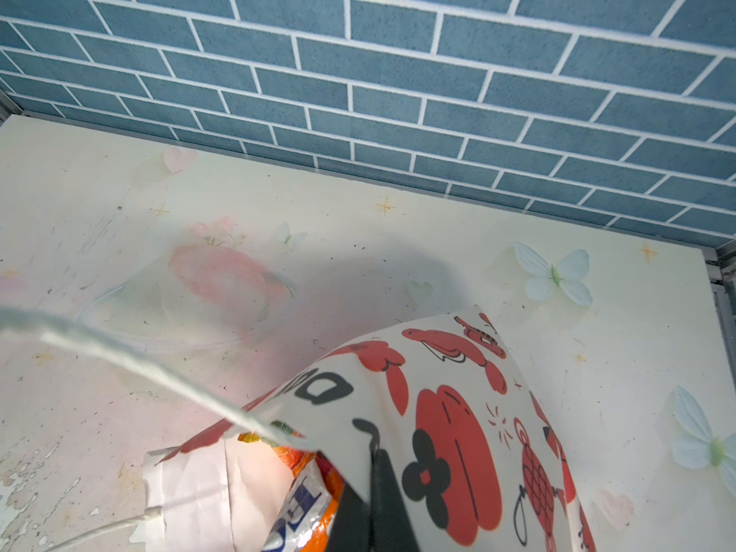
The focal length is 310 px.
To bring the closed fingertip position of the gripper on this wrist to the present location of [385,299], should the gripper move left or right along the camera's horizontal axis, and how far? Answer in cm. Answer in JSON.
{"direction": "right", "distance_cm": 2.5}

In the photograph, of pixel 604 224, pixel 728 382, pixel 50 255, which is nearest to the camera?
pixel 728 382

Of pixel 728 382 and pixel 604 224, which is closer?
pixel 728 382

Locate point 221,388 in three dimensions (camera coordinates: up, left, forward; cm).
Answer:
(-12.3, 17.1, 35.6)

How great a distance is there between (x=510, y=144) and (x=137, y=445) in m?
0.549

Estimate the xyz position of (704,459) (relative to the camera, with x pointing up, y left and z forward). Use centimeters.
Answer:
(-19.1, -37.5, 33.8)

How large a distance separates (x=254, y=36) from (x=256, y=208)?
0.193m

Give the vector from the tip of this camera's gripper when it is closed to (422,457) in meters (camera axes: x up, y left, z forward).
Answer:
(-0.003, -0.020, 0.010)

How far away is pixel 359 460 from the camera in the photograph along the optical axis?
8.1 cm

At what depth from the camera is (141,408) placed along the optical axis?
34.5 cm

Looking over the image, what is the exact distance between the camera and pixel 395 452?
0.095 metres

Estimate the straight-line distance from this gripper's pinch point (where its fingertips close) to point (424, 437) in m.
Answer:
0.027

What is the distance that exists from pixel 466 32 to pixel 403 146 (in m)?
0.152

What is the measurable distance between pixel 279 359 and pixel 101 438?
202mm

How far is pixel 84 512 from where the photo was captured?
30.4 cm

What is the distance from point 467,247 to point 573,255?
5.89 inches

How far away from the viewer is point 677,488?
1.069 ft

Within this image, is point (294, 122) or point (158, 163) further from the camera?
point (158, 163)

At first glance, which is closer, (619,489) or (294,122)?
(619,489)

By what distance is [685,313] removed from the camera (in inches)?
16.16

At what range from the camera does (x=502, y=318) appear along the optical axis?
0.401 m

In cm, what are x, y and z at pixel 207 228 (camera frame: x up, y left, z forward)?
(6.2, 22.9, 44.8)

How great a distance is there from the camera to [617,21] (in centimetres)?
28.1

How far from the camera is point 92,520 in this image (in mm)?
302

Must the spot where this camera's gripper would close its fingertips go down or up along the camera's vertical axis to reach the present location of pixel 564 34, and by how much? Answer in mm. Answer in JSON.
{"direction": "up", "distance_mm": 263}

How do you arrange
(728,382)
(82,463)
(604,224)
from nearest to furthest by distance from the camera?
(82,463) < (728,382) < (604,224)

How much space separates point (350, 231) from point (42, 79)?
1.763 feet
